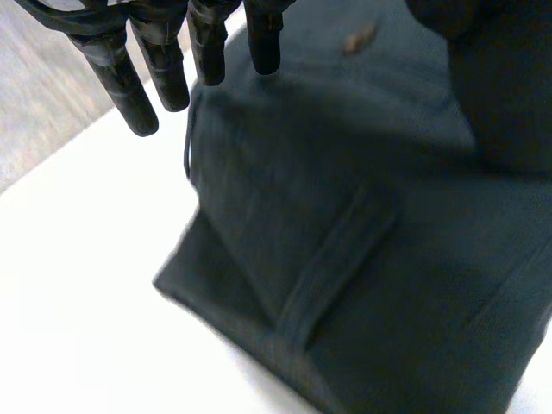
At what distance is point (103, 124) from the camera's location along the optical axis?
20.71 inches

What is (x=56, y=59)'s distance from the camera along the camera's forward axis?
512 millimetres

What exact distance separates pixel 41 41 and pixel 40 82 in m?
0.06

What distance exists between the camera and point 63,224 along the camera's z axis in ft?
1.04

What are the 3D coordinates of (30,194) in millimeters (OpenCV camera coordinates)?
(-317, -20, 432)

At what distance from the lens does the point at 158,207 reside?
278 mm

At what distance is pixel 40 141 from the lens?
526mm

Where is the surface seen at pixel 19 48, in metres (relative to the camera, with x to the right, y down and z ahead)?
(-0.369, -0.231, 0.482)

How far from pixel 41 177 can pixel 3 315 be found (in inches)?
11.31

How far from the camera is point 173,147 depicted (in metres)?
0.33

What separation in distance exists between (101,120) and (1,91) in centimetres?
13.0

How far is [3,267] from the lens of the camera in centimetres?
29.7

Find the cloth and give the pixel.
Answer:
(362, 241)

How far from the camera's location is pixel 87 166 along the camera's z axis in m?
0.40

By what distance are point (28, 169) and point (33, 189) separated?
0.367 feet
